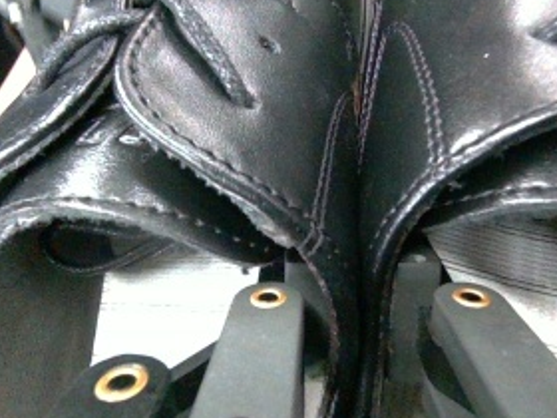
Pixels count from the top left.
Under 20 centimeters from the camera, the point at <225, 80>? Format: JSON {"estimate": true}
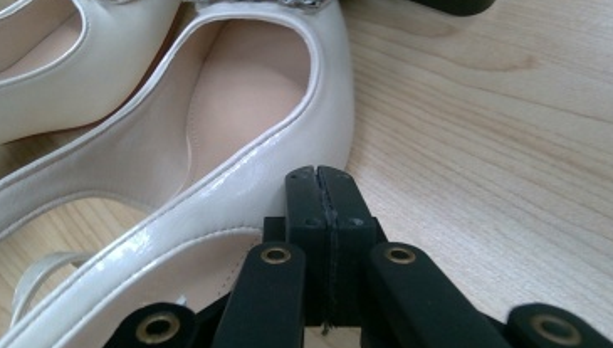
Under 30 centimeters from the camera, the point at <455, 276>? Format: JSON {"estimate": true}
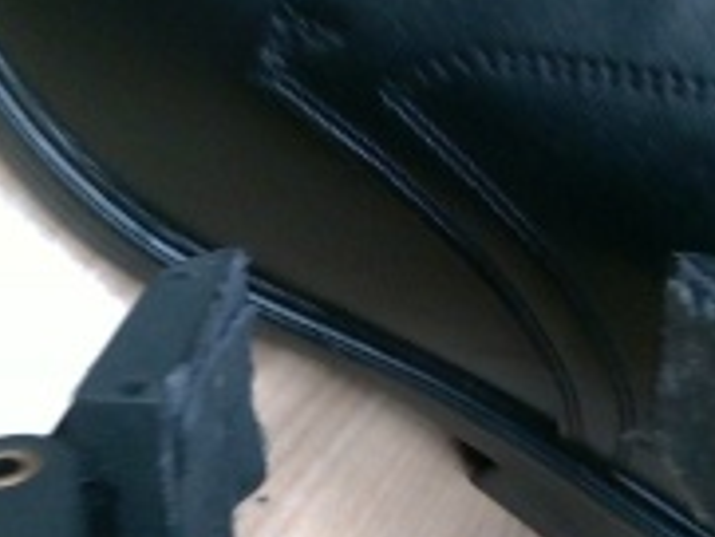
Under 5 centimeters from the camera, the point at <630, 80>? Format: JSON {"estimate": false}
